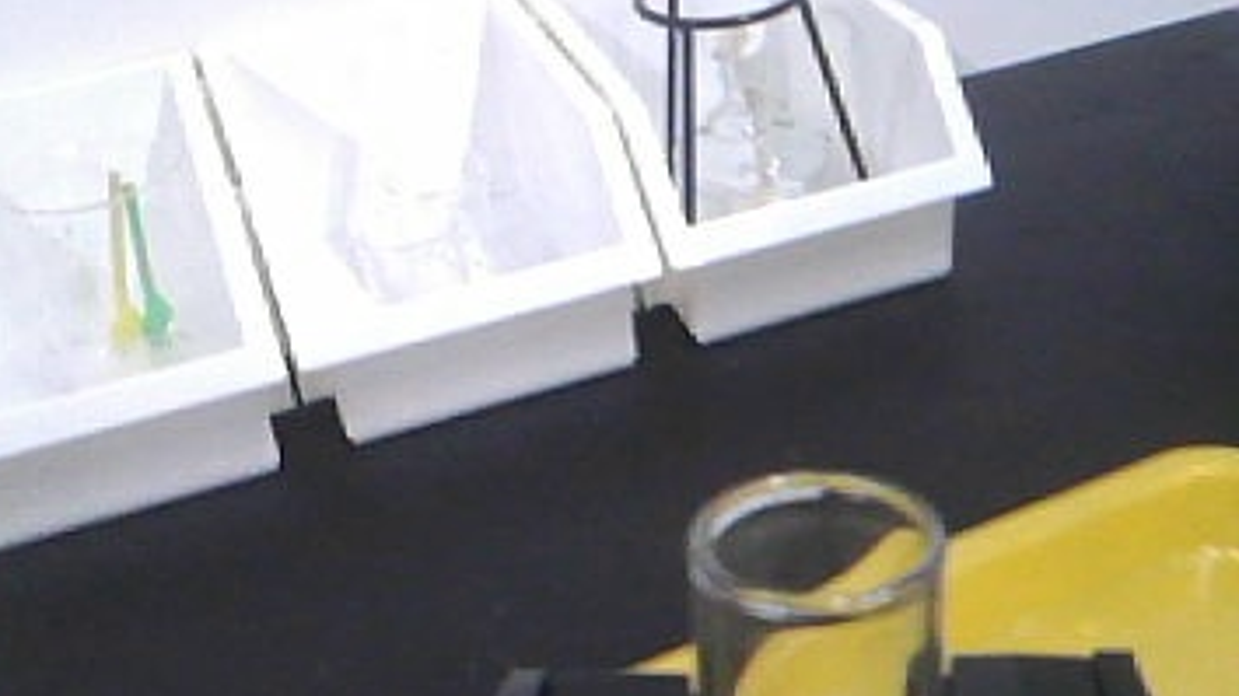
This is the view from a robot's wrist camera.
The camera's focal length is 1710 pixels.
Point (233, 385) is 6 centimeters above the work surface.
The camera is 40 centimeters above the work surface.
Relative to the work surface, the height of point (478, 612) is 0 centimeters.
